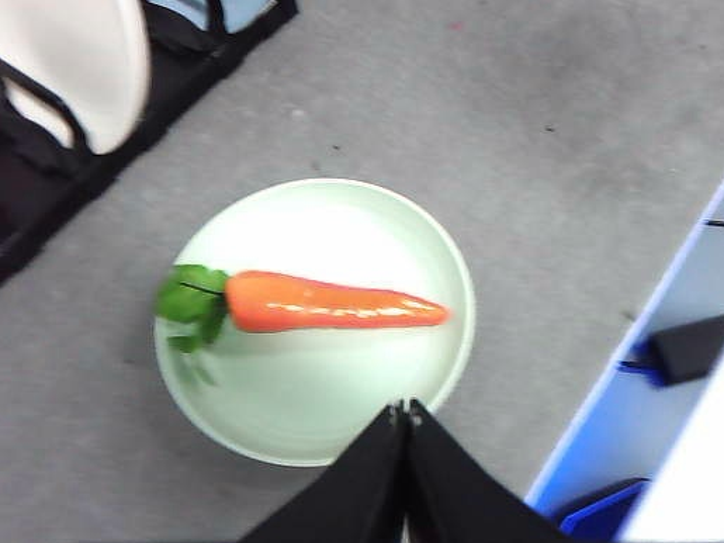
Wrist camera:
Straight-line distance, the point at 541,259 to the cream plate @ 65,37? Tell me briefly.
~36.8 cm
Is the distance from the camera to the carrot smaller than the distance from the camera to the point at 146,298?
yes
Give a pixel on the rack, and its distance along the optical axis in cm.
28,184, 51.3 cm
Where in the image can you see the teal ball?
I don't see the teal ball anywhere in the frame.
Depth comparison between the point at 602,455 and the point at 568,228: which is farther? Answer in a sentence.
The point at 602,455, it's more distant.
